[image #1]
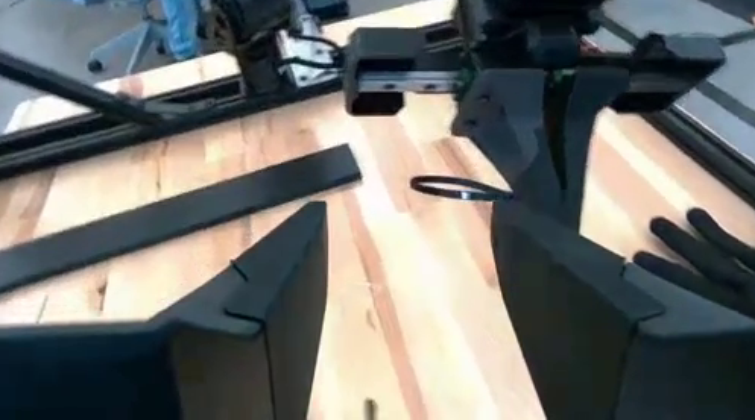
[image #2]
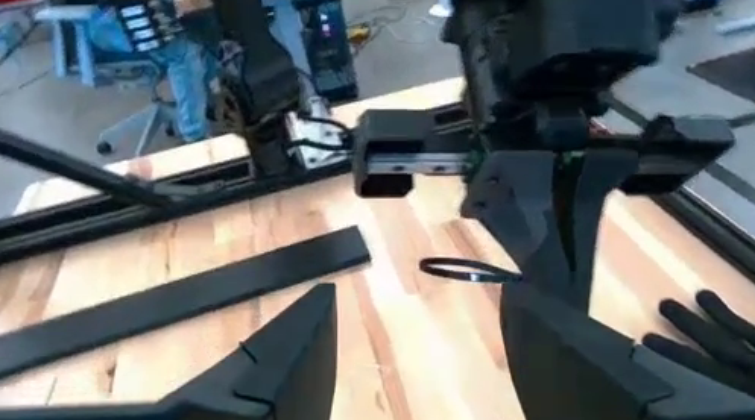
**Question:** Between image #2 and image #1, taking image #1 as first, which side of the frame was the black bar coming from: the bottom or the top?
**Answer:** the top

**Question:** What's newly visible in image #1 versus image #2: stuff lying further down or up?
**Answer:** down

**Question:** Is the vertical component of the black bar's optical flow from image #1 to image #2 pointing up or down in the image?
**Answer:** down

